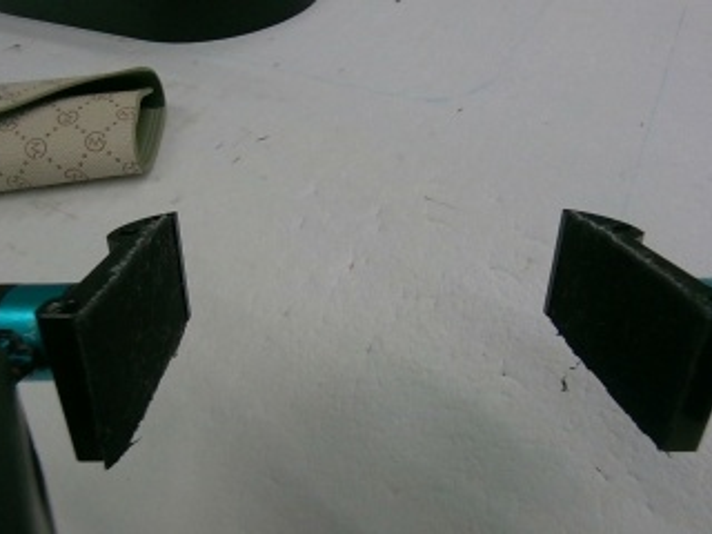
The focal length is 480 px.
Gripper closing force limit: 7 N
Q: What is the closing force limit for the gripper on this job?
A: The gripper's closing force limit is 7 N.
Q: Compute the depth of the pouch at pixel (x=25, y=134) in camera coordinates. Answer in mm. Roughly is fine. Answer in JSON.
A: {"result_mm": 182}
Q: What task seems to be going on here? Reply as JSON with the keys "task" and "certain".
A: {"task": "possibly moving the open, empty gripper to pick something up from the white surface", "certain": false}
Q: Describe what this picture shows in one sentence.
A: Two black gripper jaws are open above a scuffed white surface, with a folded beige patterned item with a green lining at the left and part of a dark round object at the top.
